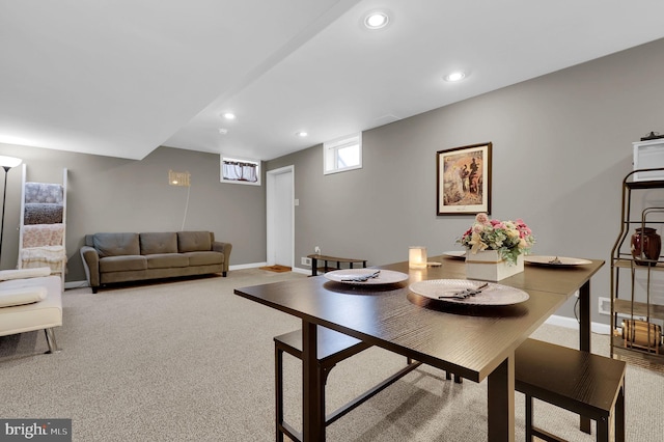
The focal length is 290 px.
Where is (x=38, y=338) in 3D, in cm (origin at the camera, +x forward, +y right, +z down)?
(250, -249, 100)

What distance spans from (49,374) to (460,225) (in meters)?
3.77

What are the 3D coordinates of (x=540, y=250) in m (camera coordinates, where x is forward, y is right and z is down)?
(2.90, 2.05, 0.29)

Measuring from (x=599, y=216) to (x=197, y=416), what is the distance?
3364 millimetres

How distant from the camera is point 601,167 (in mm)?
2564

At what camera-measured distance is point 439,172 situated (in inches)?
142

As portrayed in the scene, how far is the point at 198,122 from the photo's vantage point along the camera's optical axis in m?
4.15

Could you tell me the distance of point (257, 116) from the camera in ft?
12.9

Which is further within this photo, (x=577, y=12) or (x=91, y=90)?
(x=91, y=90)

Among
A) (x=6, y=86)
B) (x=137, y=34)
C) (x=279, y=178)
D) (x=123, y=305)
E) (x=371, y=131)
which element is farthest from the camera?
(x=279, y=178)

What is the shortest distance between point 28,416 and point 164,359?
2.32ft

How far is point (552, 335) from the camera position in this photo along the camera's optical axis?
254 cm

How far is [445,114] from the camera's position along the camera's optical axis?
11.7 feet

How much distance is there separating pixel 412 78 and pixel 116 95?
274cm

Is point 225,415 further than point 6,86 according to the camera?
No

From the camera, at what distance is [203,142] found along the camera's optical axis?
518 centimetres

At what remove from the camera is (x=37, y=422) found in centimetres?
146

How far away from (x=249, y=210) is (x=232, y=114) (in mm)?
2829

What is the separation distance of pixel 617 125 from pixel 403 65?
73.8 inches

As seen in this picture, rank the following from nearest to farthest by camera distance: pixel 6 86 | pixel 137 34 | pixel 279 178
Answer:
1. pixel 137 34
2. pixel 6 86
3. pixel 279 178

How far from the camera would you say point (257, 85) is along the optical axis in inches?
121

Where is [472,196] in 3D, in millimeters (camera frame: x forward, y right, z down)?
(3346, 1595, -277)

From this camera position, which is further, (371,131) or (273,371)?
(371,131)
